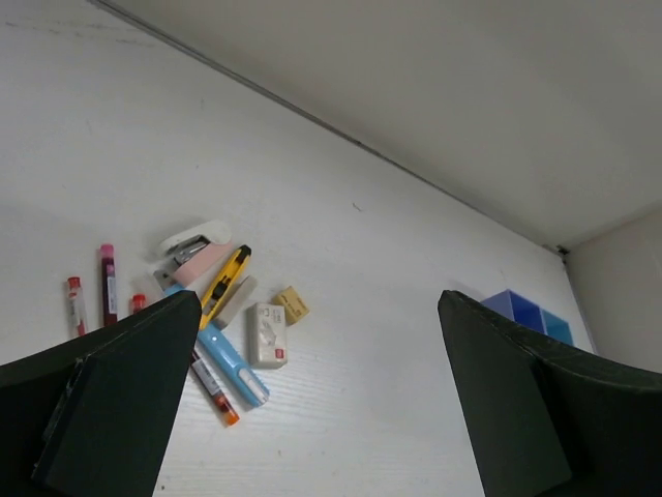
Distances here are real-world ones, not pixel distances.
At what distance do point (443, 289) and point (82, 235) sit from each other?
1.457ft

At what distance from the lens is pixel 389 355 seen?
1.507 feet

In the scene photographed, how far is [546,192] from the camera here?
2.446ft

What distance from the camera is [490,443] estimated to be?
10.3 centimetres

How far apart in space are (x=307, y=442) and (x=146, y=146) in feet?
1.042

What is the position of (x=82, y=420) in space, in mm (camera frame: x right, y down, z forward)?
(-51, 34, 81)

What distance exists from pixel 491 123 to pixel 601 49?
15.6 cm

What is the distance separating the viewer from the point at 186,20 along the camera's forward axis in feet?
1.576

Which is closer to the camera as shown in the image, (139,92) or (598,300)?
(139,92)

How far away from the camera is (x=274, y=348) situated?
1.188 feet

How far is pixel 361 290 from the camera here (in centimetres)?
47.9

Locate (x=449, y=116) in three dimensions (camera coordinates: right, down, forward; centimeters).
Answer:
(17.2, -20.5, 60.1)

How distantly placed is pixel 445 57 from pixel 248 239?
1.149 feet

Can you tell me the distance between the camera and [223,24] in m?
0.486

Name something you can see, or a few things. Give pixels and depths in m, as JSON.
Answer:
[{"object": "white eraser", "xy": [270, 334], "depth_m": 0.366}, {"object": "small beige block", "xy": [292, 303], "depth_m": 0.399}, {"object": "light blue pen", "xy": [233, 366], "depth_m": 0.338}, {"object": "yellow-black cutter", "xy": [226, 282], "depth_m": 0.368}]

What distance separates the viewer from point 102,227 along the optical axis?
0.332 m

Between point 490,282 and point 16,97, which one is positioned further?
point 490,282

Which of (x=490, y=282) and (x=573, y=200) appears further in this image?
(x=573, y=200)
